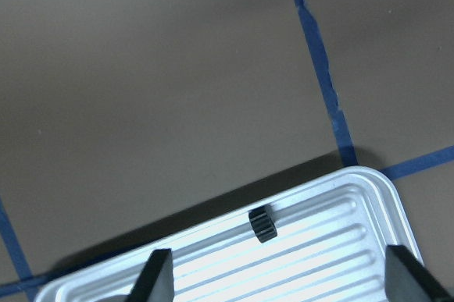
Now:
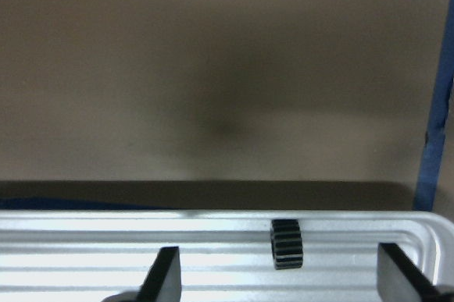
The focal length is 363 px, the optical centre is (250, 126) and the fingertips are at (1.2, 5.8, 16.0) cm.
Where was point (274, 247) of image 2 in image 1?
[254, 229]
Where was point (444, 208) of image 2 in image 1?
[366, 159]
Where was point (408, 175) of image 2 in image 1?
[330, 146]
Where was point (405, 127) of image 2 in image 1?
[312, 114]
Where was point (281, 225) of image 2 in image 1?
[253, 213]
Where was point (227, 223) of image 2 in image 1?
[223, 225]
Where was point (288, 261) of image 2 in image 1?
[264, 235]
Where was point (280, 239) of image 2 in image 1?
[254, 223]
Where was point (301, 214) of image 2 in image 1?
[268, 200]
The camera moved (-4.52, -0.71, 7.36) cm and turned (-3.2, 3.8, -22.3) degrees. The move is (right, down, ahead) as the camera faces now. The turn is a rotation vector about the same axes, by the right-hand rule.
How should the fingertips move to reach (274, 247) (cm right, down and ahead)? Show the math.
Same point in image 1: (254, 229)
Lens distortion: small
Corrected for the turn = (254, 229) rotated by (3.2, -3.8, 22.3) degrees = (195, 198)
Shift in x = 195 − 274 = -79 px
Pixels from centre = 195 − 250 = -55 px
Depth = (focal length × move right − pixels from centre × move ahead) ÷ shift = (363 × (-4.52) − (-55) × 7.36) ÷ (-79) = (-1640.76 − (-404.8)) ÷ (-79) = -1235.96 ÷ (-79) = 15.6 cm
Right of the camera = (x − centre x) × depth ÷ focal length = (274 − 250) × 15.6 ÷ 363 = 1.0 cm
Down from the camera = (y − centre y) × depth ÷ focal length = (247 − 126) × 15.6 ÷ 363 = 5.2 cm
From the fingertips = (right, down, depth) − fingertips = (1.0, 5.2, 15.6) − (1.2, 5.8, 16.0) = (-0.2, -0.6, -0.4) cm
Between the fingers? yes
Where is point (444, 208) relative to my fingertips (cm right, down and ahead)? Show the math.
Same point in image 1: (366, 159)
Lens distortion: small
Corrected for the turn = (366, 159) rotated by (3.2, -3.8, 22.3) degrees = (323, 175)
Shift in x = 323 − 444 = -121 px
Pixels from centre = 323 − 250 = 73 px
Depth = (focal length × move right − pixels from centre × move ahead) ÷ shift = (363 × (-4.52) − 73 × 7.36) ÷ (-121) = (-1640.76 − 537.28) ÷ (-121) = -2178.04 ÷ (-121) = 18.0 cm
Right of the camera = (x − centre x) × depth ÷ focal length = (444 − 250) × 18.0 ÷ 363 = 9.6 cm
Down from the camera = (y − centre y) × depth ÷ focal length = (208 − 126) × 18.0 ÷ 363 = 4.1 cm
From the fingertips = (right, down, depth) − fingertips = (9.6, 4.1, 18.0) − (1.2, 5.8, 16.0) = (8.4, -1.7, 2.0) cm
Between the fingers? no
